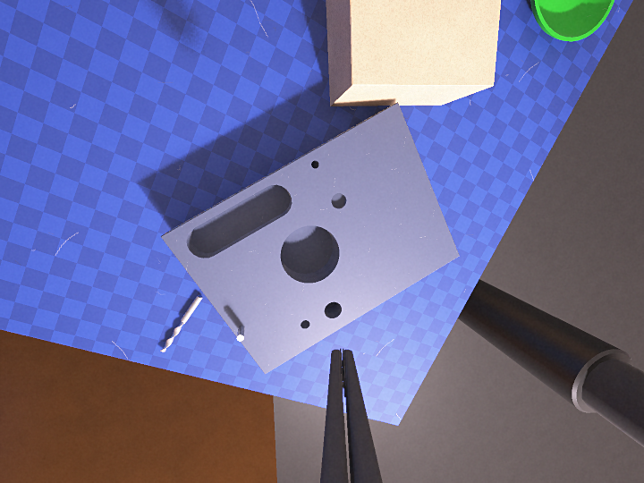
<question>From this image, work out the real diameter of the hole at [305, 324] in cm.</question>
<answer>0.8</answer>
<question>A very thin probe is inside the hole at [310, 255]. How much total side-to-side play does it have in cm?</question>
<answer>4.8</answer>
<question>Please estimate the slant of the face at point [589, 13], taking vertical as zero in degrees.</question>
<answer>43</answer>
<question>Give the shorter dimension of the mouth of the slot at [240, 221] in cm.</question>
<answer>2.5</answer>
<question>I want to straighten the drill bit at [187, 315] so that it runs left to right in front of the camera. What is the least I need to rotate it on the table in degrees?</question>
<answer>54</answer>
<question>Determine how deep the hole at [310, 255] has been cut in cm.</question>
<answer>2.4</answer>
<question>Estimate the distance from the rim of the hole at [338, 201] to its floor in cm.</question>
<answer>0.4</answer>
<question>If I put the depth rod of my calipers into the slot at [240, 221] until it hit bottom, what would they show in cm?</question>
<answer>1.5</answer>
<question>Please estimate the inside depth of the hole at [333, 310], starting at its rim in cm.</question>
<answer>2.0</answer>
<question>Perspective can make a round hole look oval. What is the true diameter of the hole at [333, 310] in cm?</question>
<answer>1.5</answer>
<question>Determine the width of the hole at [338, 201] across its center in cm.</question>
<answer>1.2</answer>
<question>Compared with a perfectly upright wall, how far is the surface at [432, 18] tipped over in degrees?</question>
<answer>90</answer>
